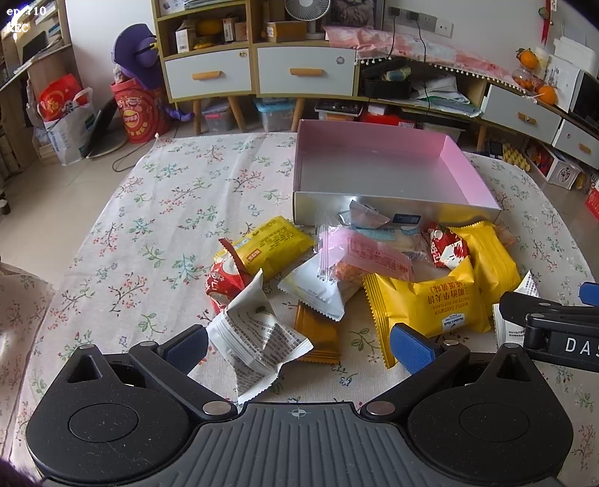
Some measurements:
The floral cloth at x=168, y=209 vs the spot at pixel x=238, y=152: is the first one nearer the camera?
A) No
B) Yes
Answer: B)
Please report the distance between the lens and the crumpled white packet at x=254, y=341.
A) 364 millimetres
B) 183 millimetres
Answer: B)
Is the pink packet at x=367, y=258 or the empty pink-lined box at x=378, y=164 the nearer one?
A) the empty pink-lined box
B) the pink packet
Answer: B)
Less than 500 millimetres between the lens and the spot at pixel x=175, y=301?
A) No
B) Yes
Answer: B)
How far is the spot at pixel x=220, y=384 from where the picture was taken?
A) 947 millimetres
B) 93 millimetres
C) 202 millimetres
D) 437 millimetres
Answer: C)
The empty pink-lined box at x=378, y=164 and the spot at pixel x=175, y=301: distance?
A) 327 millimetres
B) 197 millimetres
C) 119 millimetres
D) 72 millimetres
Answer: A)
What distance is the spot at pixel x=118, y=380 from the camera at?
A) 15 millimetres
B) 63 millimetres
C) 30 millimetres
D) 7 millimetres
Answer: B)
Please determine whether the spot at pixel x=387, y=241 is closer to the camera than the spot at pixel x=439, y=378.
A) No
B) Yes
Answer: A)
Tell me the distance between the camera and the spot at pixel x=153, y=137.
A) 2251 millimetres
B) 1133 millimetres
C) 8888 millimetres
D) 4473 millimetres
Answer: B)
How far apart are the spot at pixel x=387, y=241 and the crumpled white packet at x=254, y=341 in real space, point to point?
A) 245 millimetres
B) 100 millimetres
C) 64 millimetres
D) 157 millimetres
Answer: D)
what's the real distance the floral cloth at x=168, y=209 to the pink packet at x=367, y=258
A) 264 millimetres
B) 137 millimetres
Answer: A)
